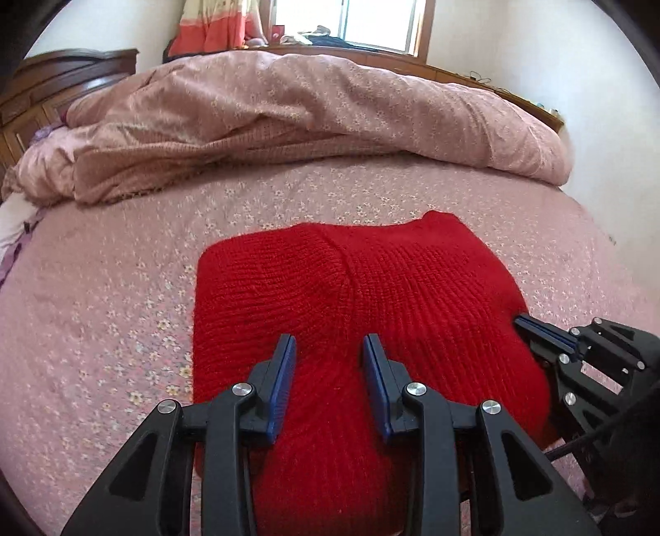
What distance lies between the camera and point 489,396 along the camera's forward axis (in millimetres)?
94

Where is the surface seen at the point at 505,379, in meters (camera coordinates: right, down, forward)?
(0.088, 0.052, 0.098)

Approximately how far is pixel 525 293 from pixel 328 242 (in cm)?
24.5

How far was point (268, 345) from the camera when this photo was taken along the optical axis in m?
0.114

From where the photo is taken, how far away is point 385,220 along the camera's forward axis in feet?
0.979

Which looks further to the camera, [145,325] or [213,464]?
[145,325]

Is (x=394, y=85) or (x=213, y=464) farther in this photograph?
(x=394, y=85)

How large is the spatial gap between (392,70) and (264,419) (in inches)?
91.43

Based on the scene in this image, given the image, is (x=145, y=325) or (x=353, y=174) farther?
(x=353, y=174)

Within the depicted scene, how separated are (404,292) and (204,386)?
115 millimetres

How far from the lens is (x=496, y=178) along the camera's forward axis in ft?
1.474

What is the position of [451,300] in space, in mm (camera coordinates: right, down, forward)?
(69, 13, 133)

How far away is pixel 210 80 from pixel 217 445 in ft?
1.574

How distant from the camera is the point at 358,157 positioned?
0.407 meters

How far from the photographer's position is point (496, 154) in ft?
1.397

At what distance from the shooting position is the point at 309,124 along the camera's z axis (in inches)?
12.64

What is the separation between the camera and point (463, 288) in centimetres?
13.9

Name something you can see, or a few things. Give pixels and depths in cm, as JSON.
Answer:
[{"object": "bed", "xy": [123, 288], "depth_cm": 19.8}]
